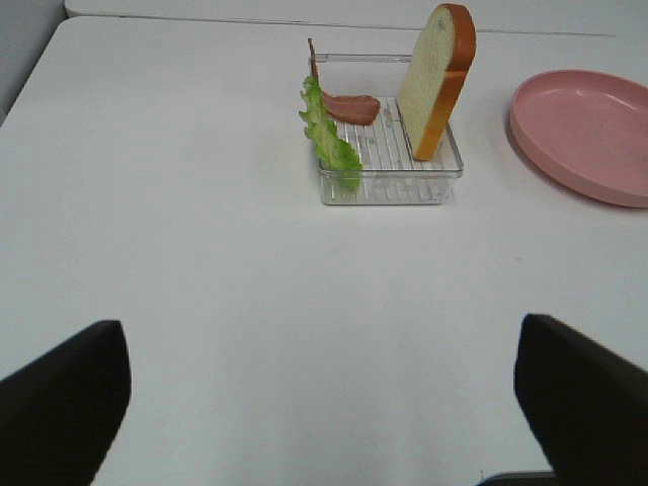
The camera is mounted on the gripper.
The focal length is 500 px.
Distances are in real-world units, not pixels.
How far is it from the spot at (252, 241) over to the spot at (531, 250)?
0.256 meters
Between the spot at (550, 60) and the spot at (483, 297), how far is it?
0.413 meters
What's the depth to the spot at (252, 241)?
0.449 meters
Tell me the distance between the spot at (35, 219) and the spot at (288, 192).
0.226 meters
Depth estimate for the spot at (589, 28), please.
0.739 meters
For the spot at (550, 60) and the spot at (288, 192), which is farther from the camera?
The spot at (550, 60)
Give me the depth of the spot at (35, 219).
0.447 meters
